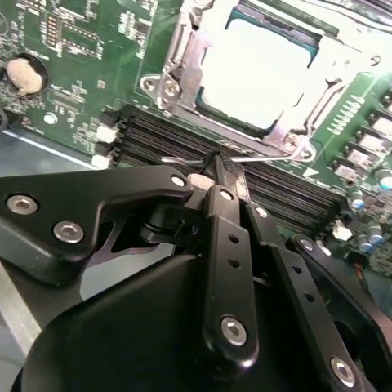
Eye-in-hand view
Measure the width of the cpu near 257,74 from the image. Approx. 0.047 metres
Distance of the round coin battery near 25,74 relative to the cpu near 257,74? Approx. 0.126 metres
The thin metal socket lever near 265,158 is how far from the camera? Approx. 0.184 metres
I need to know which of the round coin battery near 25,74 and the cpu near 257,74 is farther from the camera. The round coin battery
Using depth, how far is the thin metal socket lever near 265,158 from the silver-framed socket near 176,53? Approx. 0.073 metres
